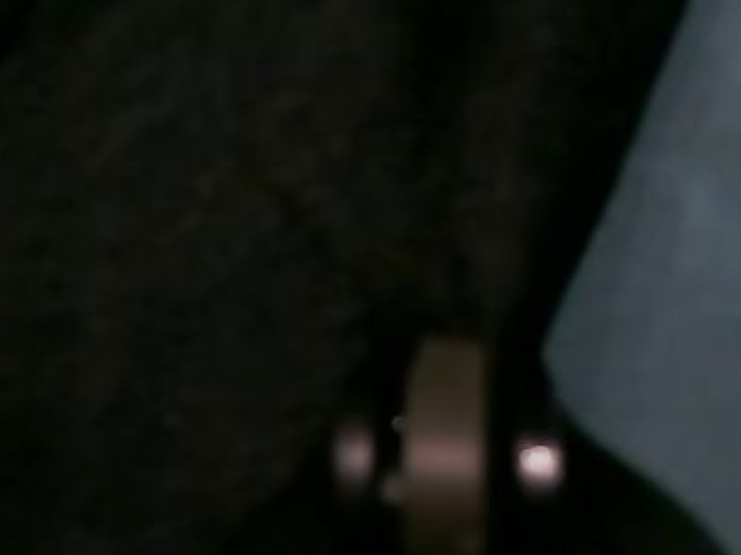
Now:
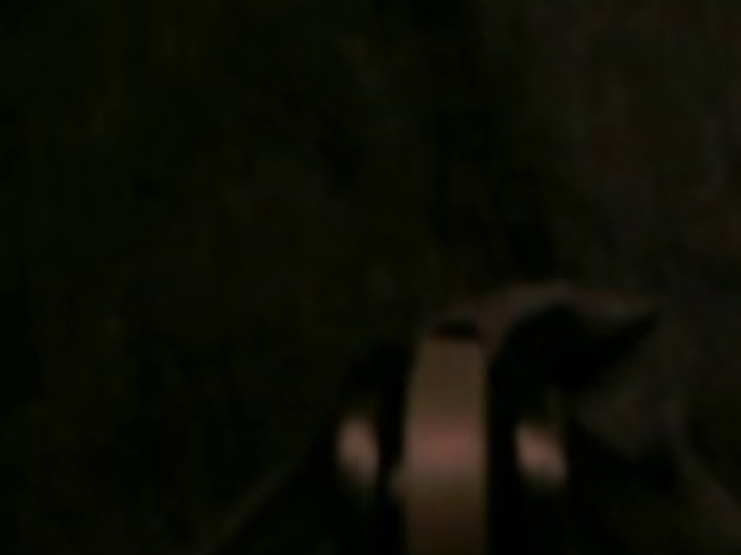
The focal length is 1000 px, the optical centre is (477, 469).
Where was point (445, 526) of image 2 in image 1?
moved
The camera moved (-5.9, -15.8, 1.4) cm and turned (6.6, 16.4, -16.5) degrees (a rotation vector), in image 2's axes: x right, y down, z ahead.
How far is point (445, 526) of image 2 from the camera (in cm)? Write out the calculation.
Match in image 1: it moved, so can't triangulate
Depth ~ 9.4 cm
